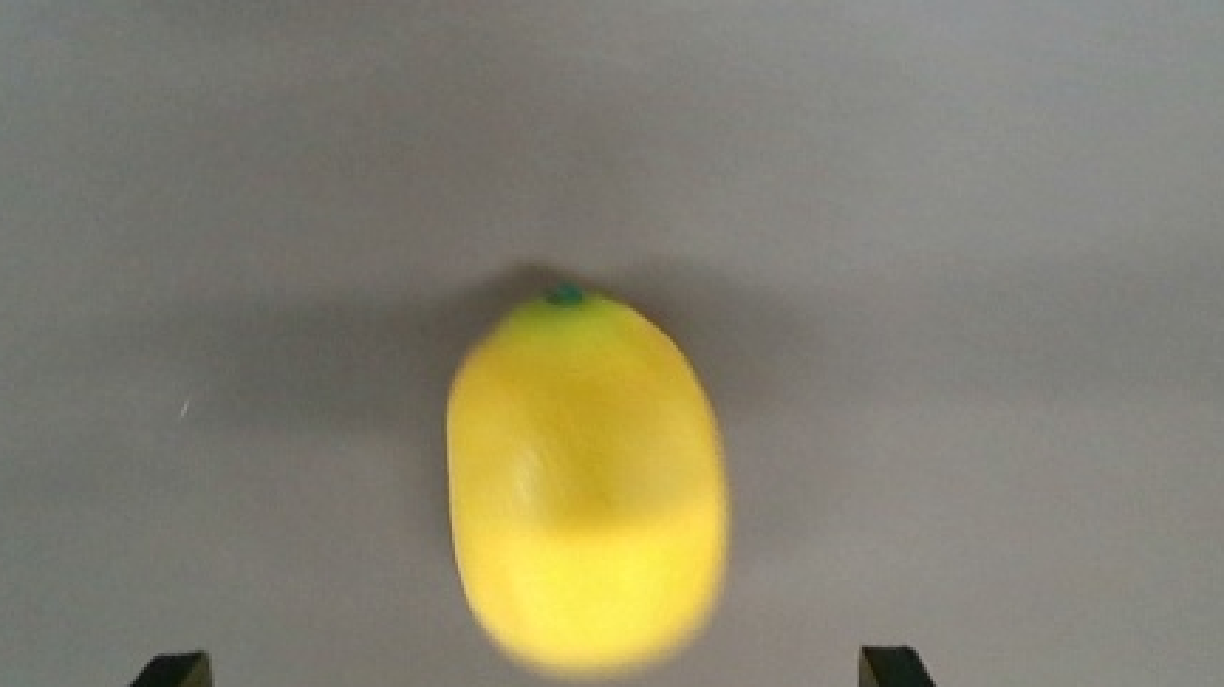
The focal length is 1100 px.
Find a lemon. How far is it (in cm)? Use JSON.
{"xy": [580, 422], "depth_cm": 22.3}
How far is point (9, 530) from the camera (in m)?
0.29
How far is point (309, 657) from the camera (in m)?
0.30
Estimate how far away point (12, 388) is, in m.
0.27
